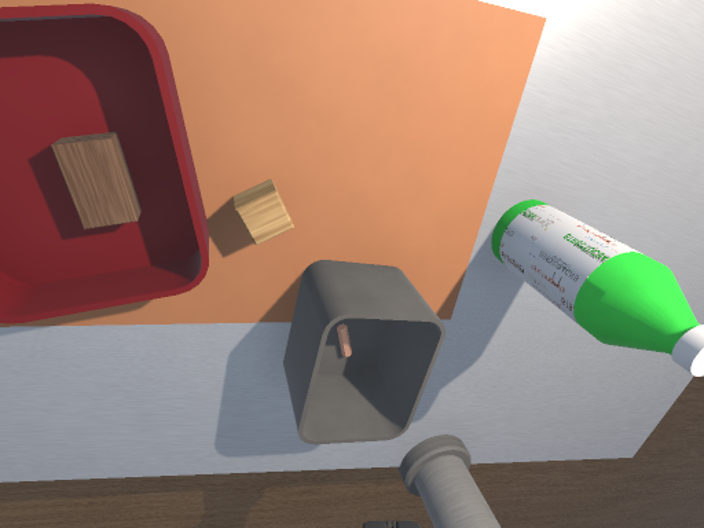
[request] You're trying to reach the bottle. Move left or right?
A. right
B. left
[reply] A
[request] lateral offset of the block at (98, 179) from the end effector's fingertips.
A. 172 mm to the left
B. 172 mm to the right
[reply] A
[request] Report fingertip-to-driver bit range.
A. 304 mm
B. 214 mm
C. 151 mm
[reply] A
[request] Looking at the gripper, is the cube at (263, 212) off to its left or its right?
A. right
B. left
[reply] B
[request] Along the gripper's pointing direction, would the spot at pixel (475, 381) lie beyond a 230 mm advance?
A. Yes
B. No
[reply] A
